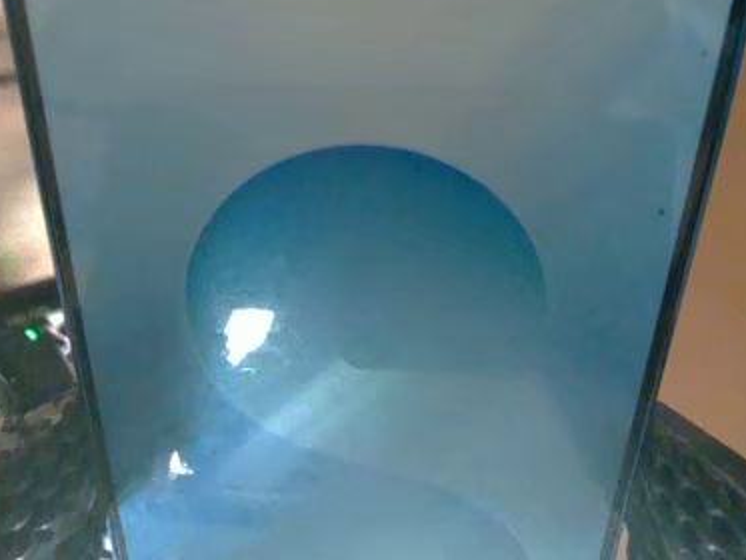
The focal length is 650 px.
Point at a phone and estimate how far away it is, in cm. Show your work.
Position in the image: (379, 63)
Edges: (44, 205), (698, 216)
Apparent size = sqrt((698 - 44)**2 + (216 - 205)**2) = 654 px
Real size ~ 7.4 cm
Depth = focal length * real size / apparent size = 650 * 7.4 / 654 = 7.4 cm
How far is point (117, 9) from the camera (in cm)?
6.5
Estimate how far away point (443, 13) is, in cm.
6.5
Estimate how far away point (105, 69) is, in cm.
6.7
